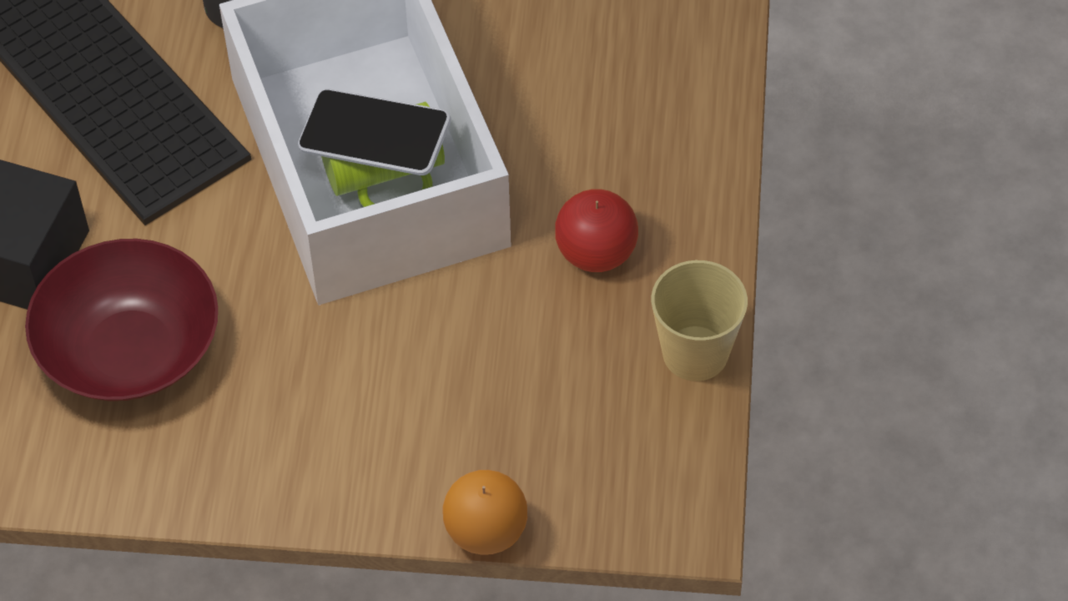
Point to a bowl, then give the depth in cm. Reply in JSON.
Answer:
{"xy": [122, 319], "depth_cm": 252.8}

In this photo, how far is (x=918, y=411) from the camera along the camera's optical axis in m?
3.43

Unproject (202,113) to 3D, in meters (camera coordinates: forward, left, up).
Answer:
(2.650, 0.338, 0.190)

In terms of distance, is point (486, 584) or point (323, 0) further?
point (486, 584)

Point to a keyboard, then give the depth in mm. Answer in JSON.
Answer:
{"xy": [117, 102], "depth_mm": 2660}

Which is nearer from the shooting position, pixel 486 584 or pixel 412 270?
pixel 412 270

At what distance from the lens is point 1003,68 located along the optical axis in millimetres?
3751

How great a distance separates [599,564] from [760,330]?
117.3 centimetres

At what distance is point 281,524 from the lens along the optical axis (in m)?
2.40

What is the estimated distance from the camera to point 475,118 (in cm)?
251.3

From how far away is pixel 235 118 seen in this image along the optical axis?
2.67m

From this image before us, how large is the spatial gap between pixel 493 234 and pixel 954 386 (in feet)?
3.61

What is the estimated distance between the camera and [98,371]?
8.184 feet

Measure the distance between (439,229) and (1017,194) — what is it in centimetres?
135.7

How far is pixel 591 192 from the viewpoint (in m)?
2.52

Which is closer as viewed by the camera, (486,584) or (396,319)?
(396,319)

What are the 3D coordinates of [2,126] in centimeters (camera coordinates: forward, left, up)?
(266.6, 54.5, 17.8)

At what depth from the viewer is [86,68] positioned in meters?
2.69

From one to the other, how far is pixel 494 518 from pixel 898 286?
1.34 metres
